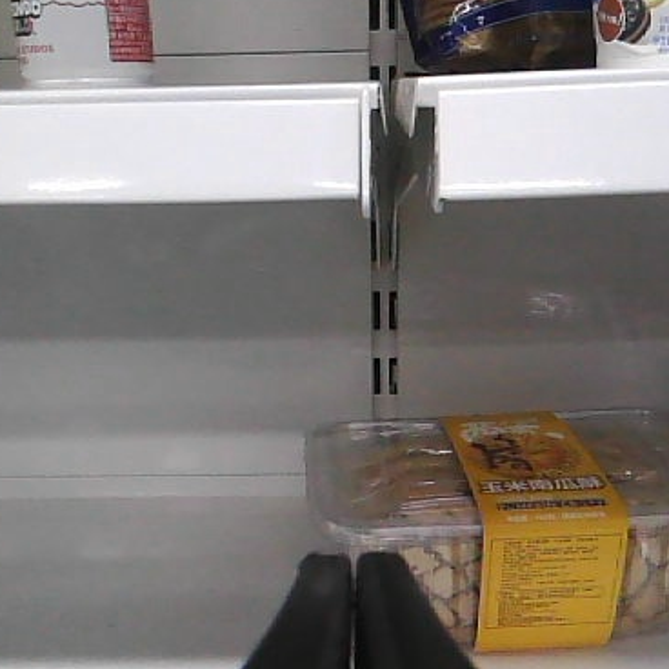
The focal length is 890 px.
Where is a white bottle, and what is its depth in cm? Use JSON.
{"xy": [82, 37], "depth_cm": 33.4}
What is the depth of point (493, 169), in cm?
22.9
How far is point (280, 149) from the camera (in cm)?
25.3
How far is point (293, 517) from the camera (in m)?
0.65
